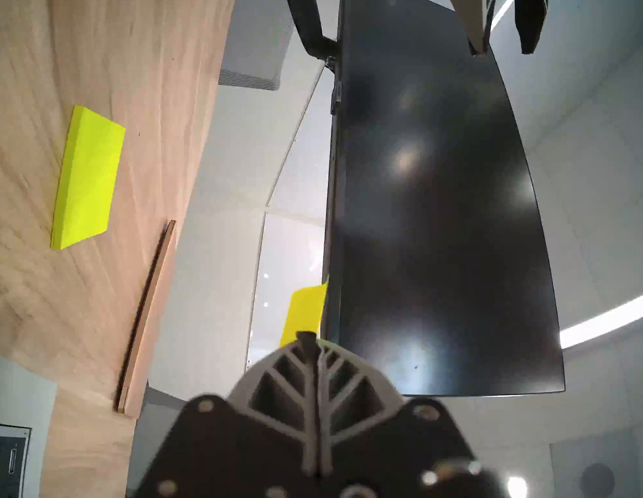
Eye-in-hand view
[request] Are the camera and the sticky note near (303, 311) separated by more than 90 mm?
[reply] yes
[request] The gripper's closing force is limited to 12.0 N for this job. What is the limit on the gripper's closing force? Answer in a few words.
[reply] 12.0 N
[request] Please compute the straight-line distance between the spot at (265, 47) and the spot at (366, 182). Reply in plain English.
[reply] distance from the spot at (265, 47) to the spot at (366, 182) is roughly 961 mm
[request] The sticky note near (303, 311) and the spot at (148, 226): distance? Reply in plain English.
[reply] From the sticky note near (303, 311) to the spot at (148, 226) it is 318 mm.
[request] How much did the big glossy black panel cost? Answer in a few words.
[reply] Can't tell from the photo.
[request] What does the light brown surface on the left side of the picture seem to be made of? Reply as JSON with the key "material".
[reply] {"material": "wood"}
[request] Which is the more faraway one, the spot at (552, 436) or the spot at (148, 226)? Reply in plain English.
[reply] From the camera's viewpoint, the farther of the spot at (552, 436) and the spot at (148, 226) is the spot at (552, 436).
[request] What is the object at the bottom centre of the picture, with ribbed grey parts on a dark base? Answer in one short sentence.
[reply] It is the robot's or hand-held gripper.
